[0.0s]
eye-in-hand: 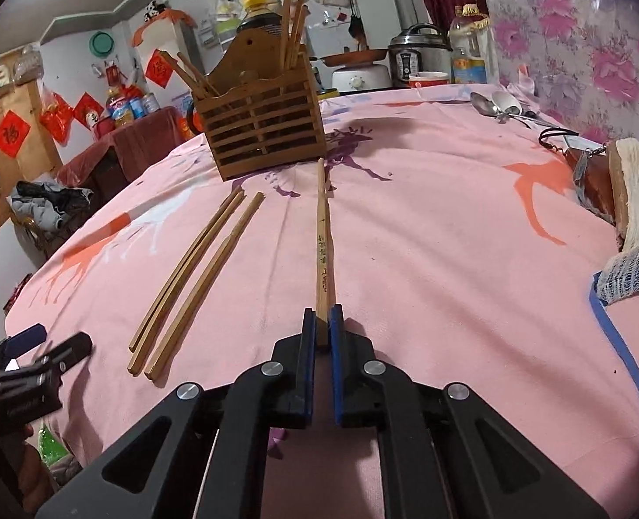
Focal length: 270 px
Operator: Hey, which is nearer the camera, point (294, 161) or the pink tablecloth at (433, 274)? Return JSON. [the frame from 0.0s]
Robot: {"result": "pink tablecloth at (433, 274)"}
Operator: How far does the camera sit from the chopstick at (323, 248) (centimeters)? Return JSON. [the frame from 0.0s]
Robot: {"result_cm": 16.6}
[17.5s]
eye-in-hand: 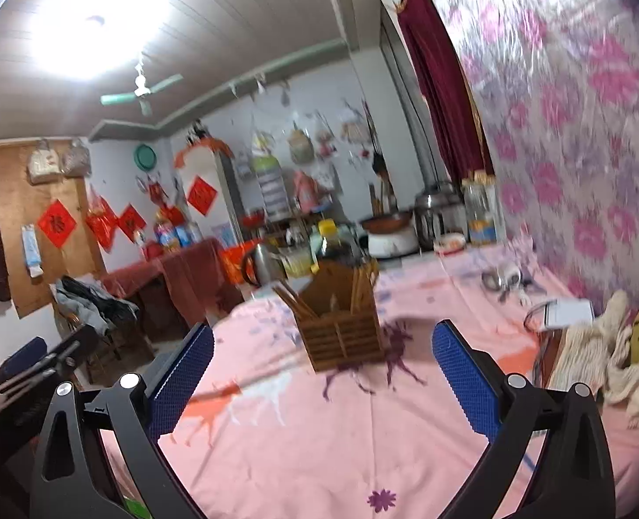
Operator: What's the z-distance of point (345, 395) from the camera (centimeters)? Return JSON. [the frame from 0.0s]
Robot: {"result_cm": 7.1}
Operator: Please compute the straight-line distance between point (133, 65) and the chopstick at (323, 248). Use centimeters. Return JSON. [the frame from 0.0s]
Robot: {"result_cm": 348.9}
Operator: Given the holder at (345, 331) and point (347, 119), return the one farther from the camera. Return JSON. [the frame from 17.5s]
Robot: {"result": "point (347, 119)"}
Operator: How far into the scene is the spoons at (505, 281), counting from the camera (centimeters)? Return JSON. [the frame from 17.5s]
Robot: {"result_cm": 55.8}
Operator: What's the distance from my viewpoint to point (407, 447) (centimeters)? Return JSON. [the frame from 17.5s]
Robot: {"result_cm": 26.8}
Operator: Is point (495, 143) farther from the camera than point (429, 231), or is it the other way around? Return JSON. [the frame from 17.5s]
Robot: {"result": "point (429, 231)"}
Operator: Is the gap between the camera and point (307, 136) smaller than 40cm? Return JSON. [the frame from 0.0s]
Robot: {"result": true}
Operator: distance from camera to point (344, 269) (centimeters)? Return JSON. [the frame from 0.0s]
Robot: {"result_cm": 15.1}
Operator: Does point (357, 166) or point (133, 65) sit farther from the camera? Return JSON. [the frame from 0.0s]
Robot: {"result": "point (133, 65)"}
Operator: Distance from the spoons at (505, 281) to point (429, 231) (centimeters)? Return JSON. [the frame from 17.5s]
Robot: {"result_cm": 51.9}
